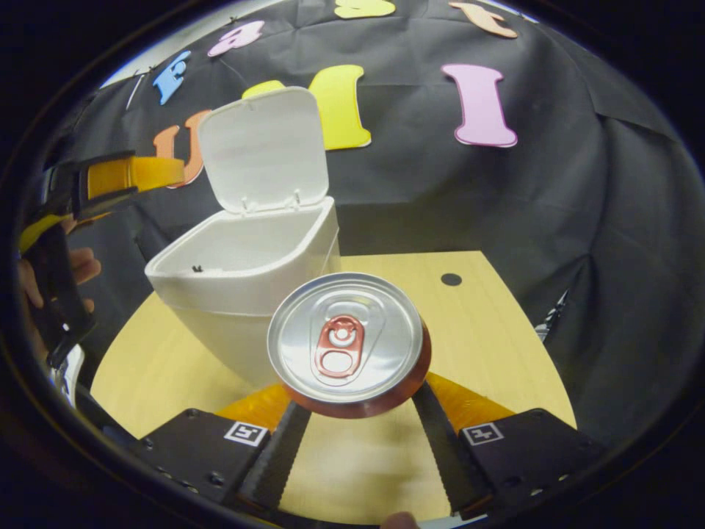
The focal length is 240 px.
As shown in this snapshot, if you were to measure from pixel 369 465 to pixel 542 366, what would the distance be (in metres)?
0.343

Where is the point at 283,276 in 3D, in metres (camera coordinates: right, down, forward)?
(-0.047, 0.008, 0.160)

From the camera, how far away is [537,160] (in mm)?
444

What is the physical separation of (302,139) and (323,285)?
0.248 m

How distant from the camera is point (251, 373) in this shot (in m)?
0.278

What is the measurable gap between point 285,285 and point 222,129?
0.270 m

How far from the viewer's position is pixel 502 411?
70mm

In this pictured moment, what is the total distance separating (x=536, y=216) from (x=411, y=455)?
723 mm

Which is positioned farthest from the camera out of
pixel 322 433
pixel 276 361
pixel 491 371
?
pixel 491 371

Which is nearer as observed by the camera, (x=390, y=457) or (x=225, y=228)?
(x=390, y=457)

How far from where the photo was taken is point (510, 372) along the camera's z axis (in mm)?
297

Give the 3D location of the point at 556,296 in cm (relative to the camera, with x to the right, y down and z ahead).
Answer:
(76.3, 11.0, 65.6)

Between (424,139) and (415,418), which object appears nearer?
(415,418)

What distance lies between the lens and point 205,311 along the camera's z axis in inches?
7.24

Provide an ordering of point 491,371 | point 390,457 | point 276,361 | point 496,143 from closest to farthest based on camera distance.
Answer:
point 276,361
point 390,457
point 491,371
point 496,143

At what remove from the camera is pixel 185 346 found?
43.5cm

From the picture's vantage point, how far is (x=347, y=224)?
66.4 cm

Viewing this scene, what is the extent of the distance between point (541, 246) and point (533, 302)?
27.0 cm

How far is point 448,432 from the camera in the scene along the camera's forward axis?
0.210 feet

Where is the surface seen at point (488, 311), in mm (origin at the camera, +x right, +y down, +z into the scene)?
(283, 105, 434)

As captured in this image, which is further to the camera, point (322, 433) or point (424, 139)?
point (424, 139)

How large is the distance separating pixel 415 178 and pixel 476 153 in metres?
0.180

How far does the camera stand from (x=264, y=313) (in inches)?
6.81
